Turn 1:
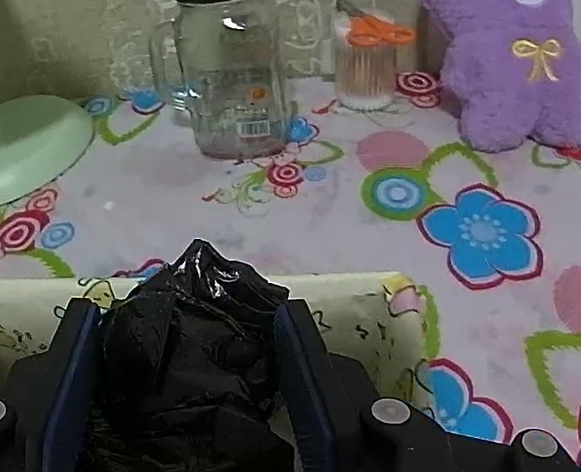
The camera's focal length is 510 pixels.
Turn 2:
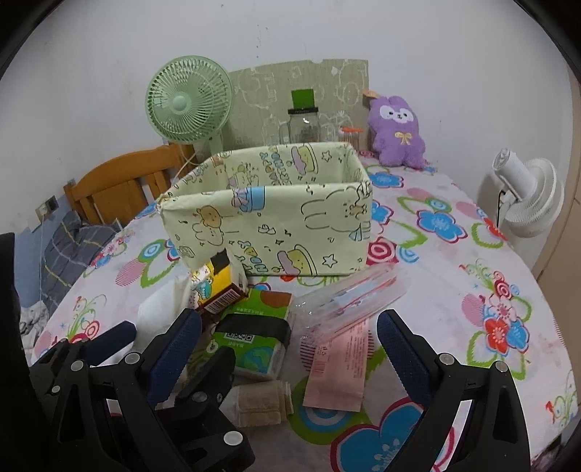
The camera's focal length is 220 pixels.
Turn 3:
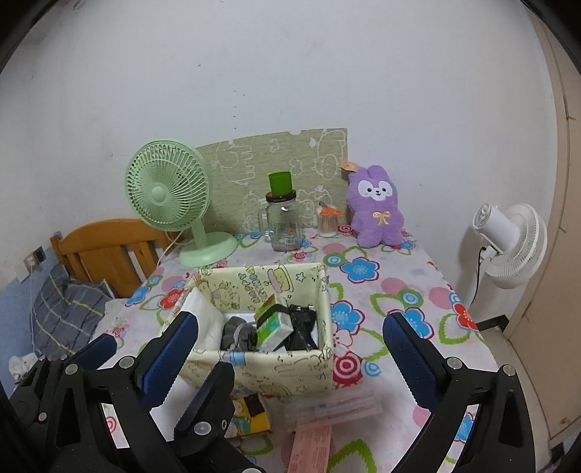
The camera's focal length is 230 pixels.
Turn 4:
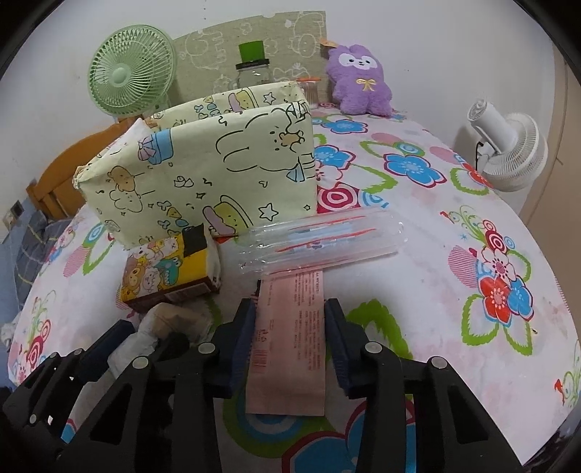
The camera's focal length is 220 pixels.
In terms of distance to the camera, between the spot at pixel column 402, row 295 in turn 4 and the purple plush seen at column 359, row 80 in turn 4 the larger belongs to the purple plush seen at column 359, row 80 in turn 4.
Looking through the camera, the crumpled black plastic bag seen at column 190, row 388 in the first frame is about 3.8in away.
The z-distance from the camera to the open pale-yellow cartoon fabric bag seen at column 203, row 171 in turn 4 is 5.0in.
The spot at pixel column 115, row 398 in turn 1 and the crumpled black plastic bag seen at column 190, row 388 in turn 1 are 0.6in apart.
